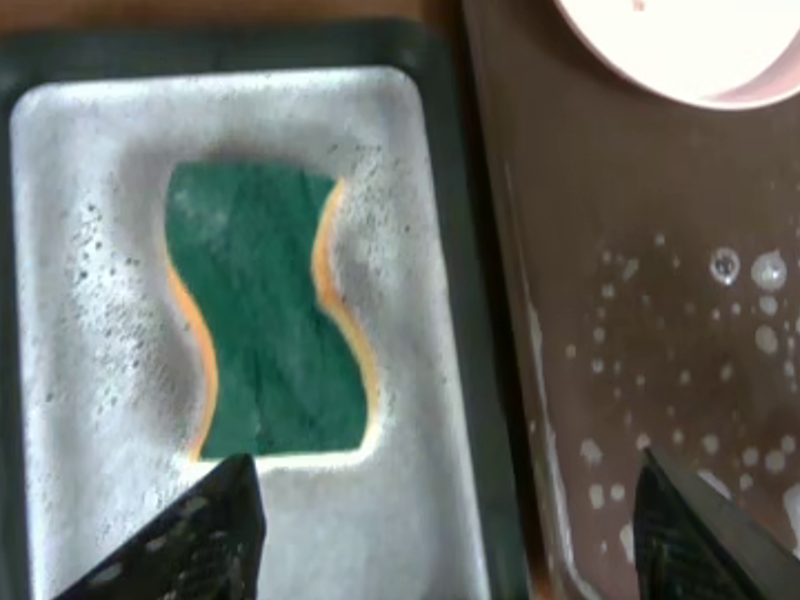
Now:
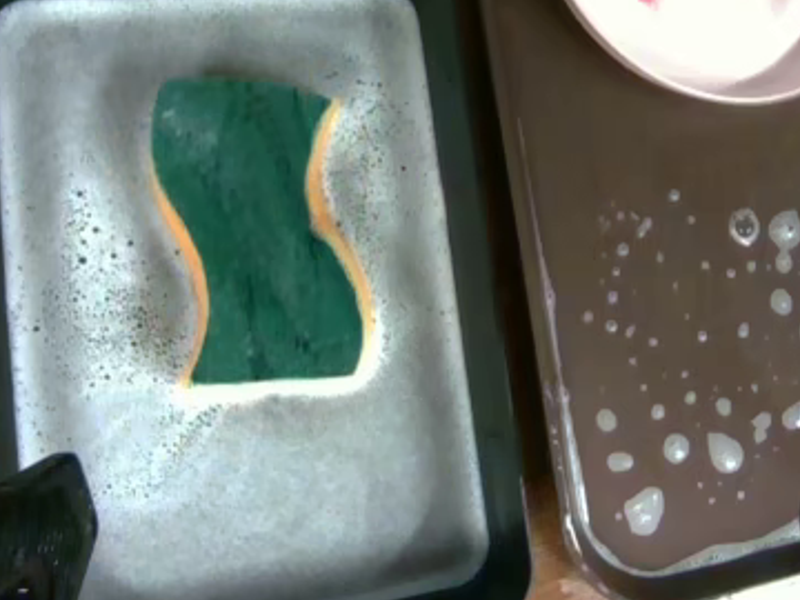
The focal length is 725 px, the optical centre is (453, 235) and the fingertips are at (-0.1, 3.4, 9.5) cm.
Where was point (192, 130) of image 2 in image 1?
[203, 211]
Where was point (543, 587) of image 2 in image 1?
out of view
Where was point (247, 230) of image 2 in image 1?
[255, 307]
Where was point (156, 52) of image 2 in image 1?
[170, 132]
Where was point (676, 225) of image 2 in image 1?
[662, 268]
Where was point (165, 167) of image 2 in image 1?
[177, 247]
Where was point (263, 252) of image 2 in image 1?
[270, 329]
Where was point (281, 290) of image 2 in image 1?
[287, 366]
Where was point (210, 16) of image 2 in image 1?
[221, 97]
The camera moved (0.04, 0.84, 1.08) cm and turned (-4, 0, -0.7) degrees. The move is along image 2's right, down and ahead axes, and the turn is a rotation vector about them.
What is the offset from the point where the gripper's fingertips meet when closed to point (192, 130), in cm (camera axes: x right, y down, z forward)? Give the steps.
In image 1: (203, 211)
Lens distortion: small
Corrected for the turn = (203, 211) rotated by (4, 0, 0.7) degrees = (202, 157)
Disparity in y = 157 - 130 = 27 px
Pixels from centre = 157 - 235 = -78 px
Depth = (focal length * move down - pixels from centre * move ahead) / disparity = (725 * 0.84 - (-78) * 1.08) / 27 = (609 - (-84.24)) / 27 = 693.24 / 27 = 25.7 cm
Right of the camera = (x - centre x) * depth / focal length = (192 - 453) * 25.7 / 725 = -9.3 cm
Down from the camera = (y - centre y) * depth / focal length = (130 - 235) * 25.7 / 725 = -3.7 cm
From the fingertips = (right, down, depth) - fingertips = (-9.3, -3.7, 25.7) - (-0.1, 3.4, 9.5) = (-9.2, -7.1, 16.2) cm
Would the fingertips close on that exact spot? no
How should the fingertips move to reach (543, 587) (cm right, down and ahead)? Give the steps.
In image 1: out of view, so can't triangulate
Depth ≈ 30.5 cm
Right of the camera ≈ 3.8 cm
Down from the camera ≈ 15.0 cm
From the fingertips = (right, down, depth) - fingertips = (3.8, 15.0, 30.5) - (-0.1, 3.4, 9.5) = (3.9, 11.6, 21.0) cm
Would the fingertips close on that exact spot? no
